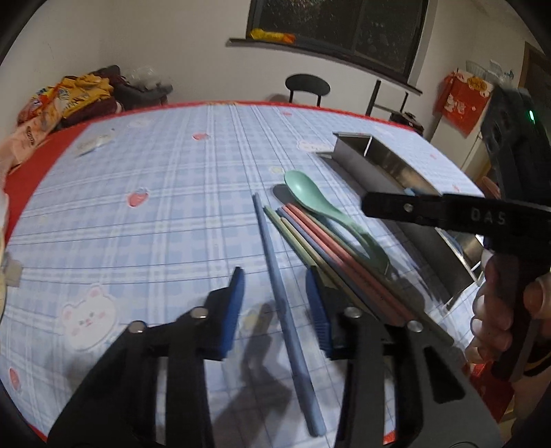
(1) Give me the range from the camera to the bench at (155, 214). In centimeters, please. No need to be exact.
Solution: about 19 centimeters
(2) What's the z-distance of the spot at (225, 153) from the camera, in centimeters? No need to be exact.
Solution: about 28 centimeters
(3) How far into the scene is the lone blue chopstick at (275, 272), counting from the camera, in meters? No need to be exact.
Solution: about 0.17 meters
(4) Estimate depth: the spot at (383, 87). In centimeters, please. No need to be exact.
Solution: about 122 centimeters
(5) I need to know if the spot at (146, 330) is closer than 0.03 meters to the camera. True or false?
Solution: false
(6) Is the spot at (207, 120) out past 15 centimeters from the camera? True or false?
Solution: true
